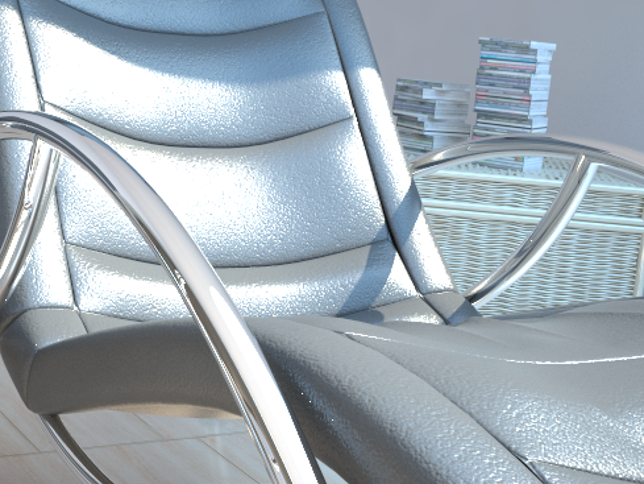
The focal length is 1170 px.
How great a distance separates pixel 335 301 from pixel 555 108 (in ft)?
7.01

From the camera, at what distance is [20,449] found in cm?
205

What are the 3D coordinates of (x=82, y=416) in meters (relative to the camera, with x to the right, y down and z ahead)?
(-0.46, 0.34, 2.26)

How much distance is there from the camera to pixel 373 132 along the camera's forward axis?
5.91ft

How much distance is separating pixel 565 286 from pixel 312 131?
1.02 m

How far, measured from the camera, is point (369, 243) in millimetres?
1728

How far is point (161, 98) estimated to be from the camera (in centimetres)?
167

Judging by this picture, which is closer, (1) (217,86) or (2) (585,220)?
(1) (217,86)

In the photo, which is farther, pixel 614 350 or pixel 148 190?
pixel 614 350

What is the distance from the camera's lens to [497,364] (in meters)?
0.94

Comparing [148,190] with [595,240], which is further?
[595,240]

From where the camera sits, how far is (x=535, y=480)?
0.76 metres

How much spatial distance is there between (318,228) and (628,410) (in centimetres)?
81

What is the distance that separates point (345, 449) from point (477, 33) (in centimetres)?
322

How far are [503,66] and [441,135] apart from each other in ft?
0.79

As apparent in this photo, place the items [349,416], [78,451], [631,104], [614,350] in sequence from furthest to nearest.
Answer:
[631,104] → [78,451] → [614,350] → [349,416]

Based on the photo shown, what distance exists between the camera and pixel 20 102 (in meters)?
1.48

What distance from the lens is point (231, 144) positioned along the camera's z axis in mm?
1716

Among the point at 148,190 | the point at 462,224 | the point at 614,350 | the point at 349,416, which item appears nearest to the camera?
the point at 349,416

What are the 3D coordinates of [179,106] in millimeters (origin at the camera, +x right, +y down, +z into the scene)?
(-206, -197, 1680)

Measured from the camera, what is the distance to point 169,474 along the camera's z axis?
2.03 m

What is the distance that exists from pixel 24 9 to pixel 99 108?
0.17m

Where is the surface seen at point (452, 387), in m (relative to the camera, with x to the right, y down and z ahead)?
(0.09, 0.10, 0.86)
